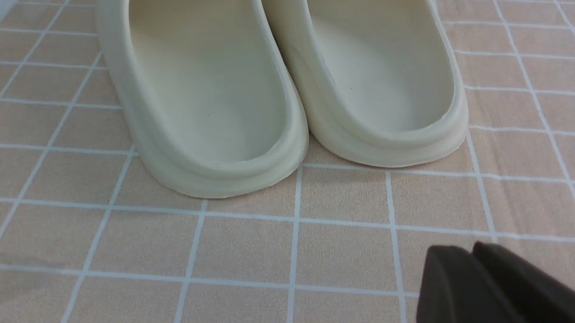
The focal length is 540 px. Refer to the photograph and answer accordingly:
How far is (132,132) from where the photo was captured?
11.56 inches

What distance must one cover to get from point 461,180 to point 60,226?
21.0cm

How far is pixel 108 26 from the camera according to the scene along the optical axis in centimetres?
32.0

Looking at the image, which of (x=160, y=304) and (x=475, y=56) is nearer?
(x=160, y=304)

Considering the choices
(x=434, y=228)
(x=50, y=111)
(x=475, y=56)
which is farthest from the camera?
(x=475, y=56)

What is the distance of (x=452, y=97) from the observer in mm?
301

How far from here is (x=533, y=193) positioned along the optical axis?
0.293m

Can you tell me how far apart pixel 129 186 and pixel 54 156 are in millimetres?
52

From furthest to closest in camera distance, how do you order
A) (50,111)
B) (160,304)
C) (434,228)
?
1. (50,111)
2. (434,228)
3. (160,304)

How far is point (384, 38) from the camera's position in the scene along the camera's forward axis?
35.6 centimetres

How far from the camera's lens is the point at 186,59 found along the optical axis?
339mm

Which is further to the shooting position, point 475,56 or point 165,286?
point 475,56

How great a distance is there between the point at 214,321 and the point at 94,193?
0.102 metres

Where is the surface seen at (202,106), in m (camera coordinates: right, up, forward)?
(-0.048, 0.031, 0.307)

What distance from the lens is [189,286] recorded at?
24.5 cm

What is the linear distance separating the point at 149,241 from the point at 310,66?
0.133 meters

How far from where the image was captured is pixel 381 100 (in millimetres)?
314

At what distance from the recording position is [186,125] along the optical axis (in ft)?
0.965

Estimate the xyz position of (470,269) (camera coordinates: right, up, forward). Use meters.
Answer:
(0.035, -0.021, 0.106)

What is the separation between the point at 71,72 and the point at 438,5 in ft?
0.917

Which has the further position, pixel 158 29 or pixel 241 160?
pixel 158 29

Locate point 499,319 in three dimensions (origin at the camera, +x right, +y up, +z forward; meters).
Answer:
(0.035, -0.026, 0.092)

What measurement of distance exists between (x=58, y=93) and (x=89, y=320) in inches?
6.66
